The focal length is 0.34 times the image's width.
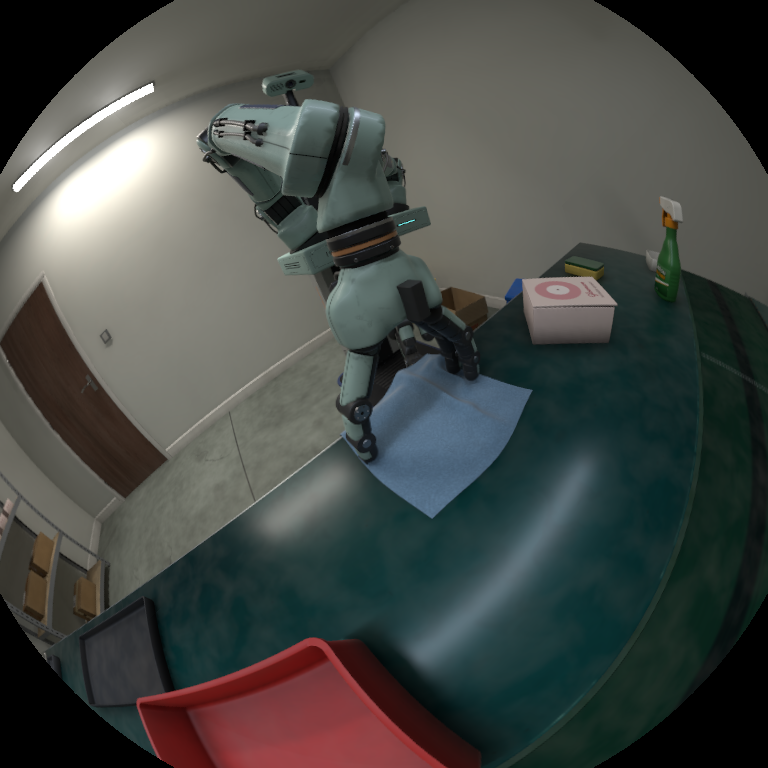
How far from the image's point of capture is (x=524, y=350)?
0.354m

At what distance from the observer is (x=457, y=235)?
1.809 metres

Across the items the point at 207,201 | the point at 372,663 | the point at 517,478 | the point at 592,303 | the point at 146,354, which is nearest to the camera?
the point at 372,663

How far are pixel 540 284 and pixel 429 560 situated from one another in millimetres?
421

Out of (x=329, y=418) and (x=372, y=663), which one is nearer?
(x=372, y=663)

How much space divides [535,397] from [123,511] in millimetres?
3121

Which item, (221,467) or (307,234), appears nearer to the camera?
(307,234)

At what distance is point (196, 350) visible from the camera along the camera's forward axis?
5.624 feet

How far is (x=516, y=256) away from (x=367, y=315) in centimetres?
183.0

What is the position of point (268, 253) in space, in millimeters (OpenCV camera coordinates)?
(-924, -1044, 1792)

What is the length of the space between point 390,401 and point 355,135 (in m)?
0.305

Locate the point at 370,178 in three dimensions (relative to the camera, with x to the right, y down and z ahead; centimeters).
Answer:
(-1.0, -14.6, 14.7)

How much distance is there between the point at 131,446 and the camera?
4.974 feet

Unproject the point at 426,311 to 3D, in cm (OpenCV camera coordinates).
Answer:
(3.4, -5.8, 20.3)

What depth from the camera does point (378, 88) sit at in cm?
115.0

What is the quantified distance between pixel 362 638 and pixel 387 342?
125.1 cm

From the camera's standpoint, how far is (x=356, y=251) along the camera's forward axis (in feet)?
0.598

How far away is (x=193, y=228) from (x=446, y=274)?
2151 millimetres

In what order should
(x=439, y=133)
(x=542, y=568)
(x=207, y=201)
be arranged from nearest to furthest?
1. (x=542, y=568)
2. (x=439, y=133)
3. (x=207, y=201)

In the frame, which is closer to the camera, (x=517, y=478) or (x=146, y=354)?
(x=517, y=478)

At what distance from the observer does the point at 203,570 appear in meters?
0.219

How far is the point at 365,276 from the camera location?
192 mm

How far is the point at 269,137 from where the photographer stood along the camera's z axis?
0.434 feet
